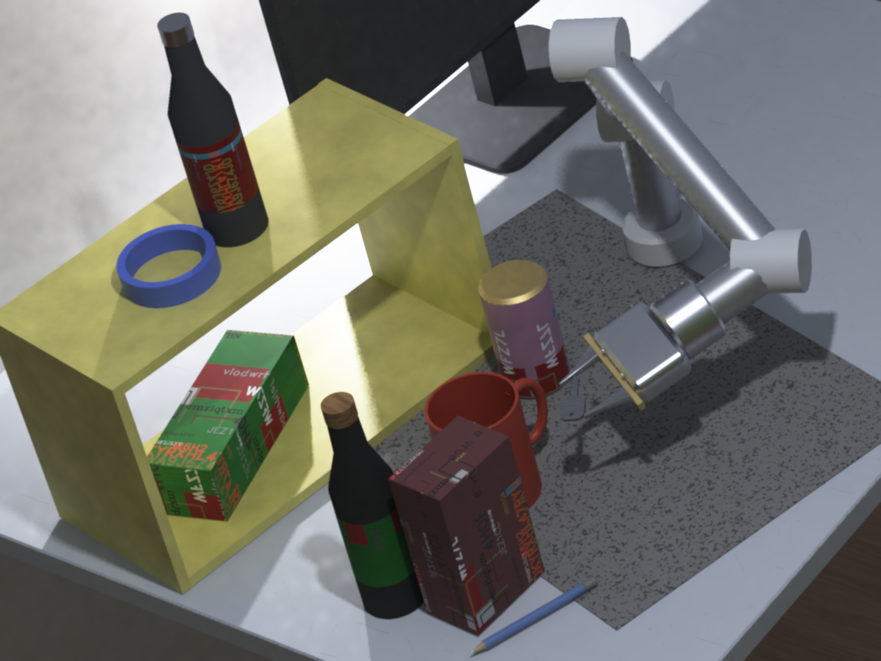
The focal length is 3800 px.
Measure how far the monitor @ (423,54) and the bottle @ (368,515) are from each other. [metres]

0.69 meters

Tell me which of the box @ (467,524) and the monitor @ (423,54) is more distant from the lens.

the monitor

Estimate the camera's range to the spot at (555,360). [metres]

3.59 meters

Depth reading at the spot at (142,530) in metres?

3.48 meters

is the bottle @ (368,515) closer than 7 meters to the camera

yes

At what distance from the camera does the spot at (33,143) appear in metres?

3.77 meters

Does the spot at (840,222) sit beyond the 2 meters mark from the camera?

yes

From the camera, how far is the spot at (695,317) in metres?

3.41 meters

